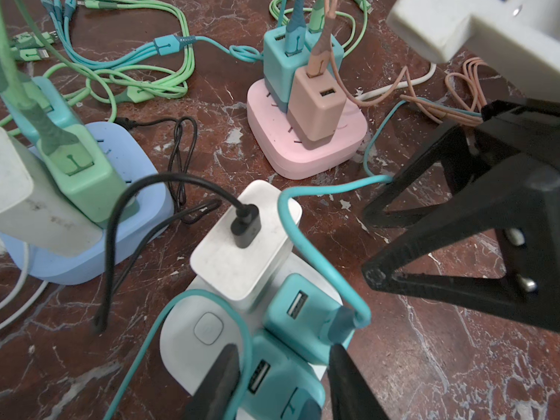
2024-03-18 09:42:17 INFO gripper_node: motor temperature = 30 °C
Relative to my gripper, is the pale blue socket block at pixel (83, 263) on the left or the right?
Left.
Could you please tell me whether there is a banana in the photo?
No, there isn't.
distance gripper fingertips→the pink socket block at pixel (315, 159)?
157 mm.
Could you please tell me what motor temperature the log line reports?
The log line reports a motor temperature of 30 °C.
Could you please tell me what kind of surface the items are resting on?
A dark reddish-brown, marble-like surface
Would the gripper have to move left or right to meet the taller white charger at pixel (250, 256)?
Left.
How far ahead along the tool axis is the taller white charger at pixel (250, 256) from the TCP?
35 mm.
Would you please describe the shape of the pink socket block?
It is a squarish block with rounded corners.
